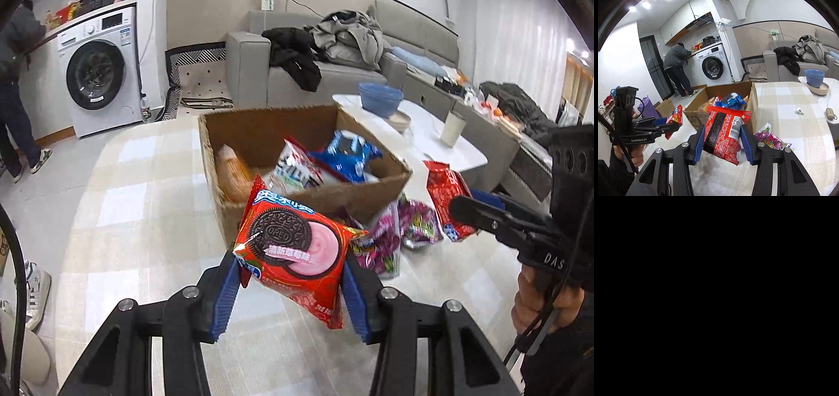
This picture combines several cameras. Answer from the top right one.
- Work out how far the red snack pack at <724, 134> is from the surface at <785, 93>. Measure in cm.
- The direct distance between the red snack pack at <724, 134> and the surface at <785, 93> works out to 39.7 cm.
- closest to cam between the red snack pack at <724, 134> and the surface at <720, 86>?
- Of the red snack pack at <724, 134> and the surface at <720, 86>, nearest the camera position is the red snack pack at <724, 134>.
- Determine whether the surface at <771, 73> is positioned at a distance of less than 200 cm from the camera. (yes/no)
- Yes.
- At what distance from the camera does the surface at <730, 62> appear? Measure in cm.
- Looking through the camera, the surface at <730, 62> is about 173.9 cm away.
- Where along the depth axis is the surface at <779, 136>, counting from the camera? Measure in cm.
- Along the camera's viewing axis, the surface at <779, 136> is 21.4 cm out.
